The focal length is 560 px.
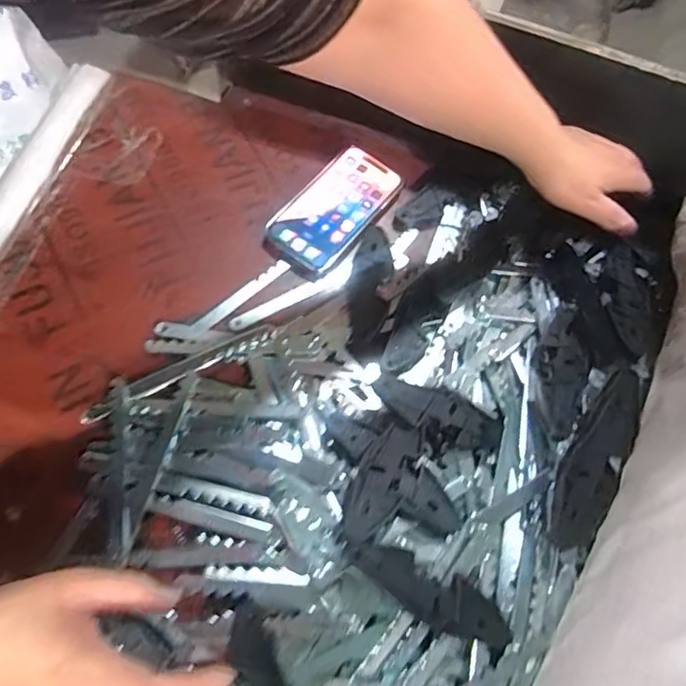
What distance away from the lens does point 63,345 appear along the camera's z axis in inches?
18.73

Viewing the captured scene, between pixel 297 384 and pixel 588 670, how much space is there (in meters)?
0.279

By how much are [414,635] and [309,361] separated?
0.742 feet

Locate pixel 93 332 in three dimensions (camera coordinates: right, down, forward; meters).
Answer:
(-0.215, -0.009, 0.482)

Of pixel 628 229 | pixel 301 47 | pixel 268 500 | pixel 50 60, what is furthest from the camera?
pixel 50 60

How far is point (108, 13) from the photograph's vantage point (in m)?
0.233

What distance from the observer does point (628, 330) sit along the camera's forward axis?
1.611 feet

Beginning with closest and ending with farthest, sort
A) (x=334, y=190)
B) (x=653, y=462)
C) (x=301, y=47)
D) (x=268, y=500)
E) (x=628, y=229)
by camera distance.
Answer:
(x=301, y=47) < (x=653, y=462) < (x=268, y=500) < (x=628, y=229) < (x=334, y=190)

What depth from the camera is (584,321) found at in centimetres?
49.0

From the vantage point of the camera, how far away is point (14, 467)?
43.8 centimetres

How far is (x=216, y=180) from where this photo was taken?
55.5 centimetres

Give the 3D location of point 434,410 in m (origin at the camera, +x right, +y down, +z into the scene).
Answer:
(0.073, 0.054, 0.451)

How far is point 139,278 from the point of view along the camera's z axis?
0.502m

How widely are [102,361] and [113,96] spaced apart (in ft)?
0.952

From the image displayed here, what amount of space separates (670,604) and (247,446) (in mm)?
298

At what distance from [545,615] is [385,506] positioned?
0.144 m

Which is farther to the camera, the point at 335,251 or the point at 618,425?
the point at 335,251

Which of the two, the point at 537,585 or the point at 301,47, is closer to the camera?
the point at 301,47

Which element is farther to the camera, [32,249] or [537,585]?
[32,249]

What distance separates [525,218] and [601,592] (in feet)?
1.130

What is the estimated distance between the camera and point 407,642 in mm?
399

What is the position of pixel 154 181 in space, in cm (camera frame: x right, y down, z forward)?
(-18.5, -15.7, 54.7)

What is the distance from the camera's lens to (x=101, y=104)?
0.571 meters
